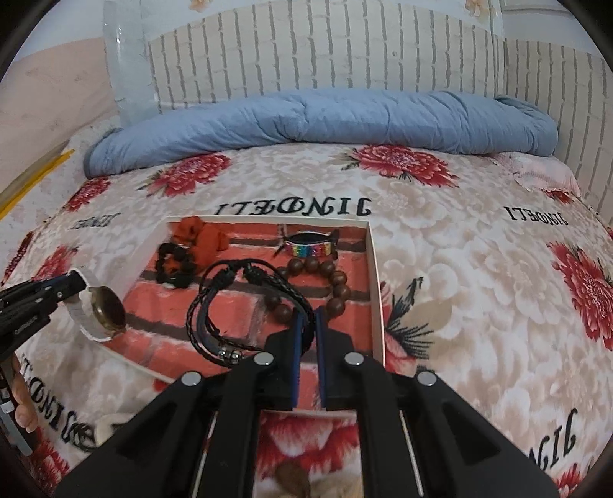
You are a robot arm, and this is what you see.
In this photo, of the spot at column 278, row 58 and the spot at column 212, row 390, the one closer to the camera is the spot at column 212, row 390.
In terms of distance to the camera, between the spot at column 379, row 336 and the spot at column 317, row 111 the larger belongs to the spot at column 317, row 111.
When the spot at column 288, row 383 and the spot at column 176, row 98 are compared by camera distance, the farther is the spot at column 176, row 98.
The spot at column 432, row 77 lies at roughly 759 mm from the camera.
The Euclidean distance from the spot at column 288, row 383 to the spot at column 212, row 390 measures 25 mm.
